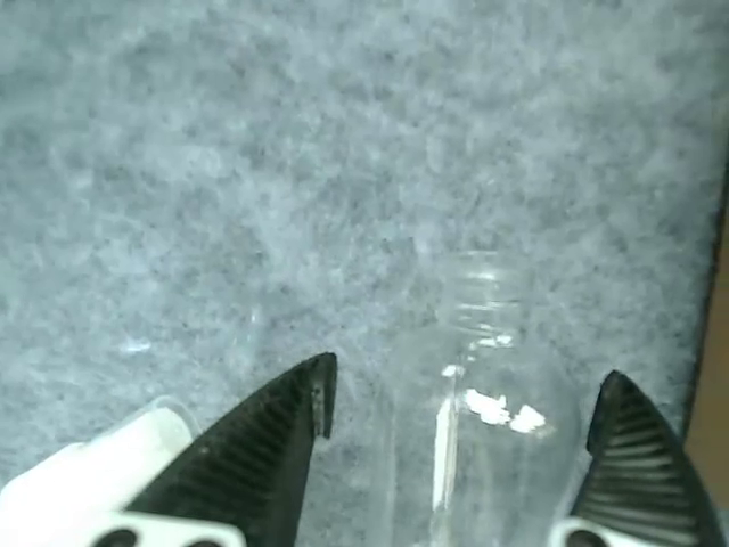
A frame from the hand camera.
distance between the spot at pixel column 458, row 86 and the spot at pixel column 532, row 81 (m): 0.016
camera-to-spot at pixel column 463, row 162 distance (m): 0.115
the spot at pixel column 619, row 365 camera depth (m): 0.128
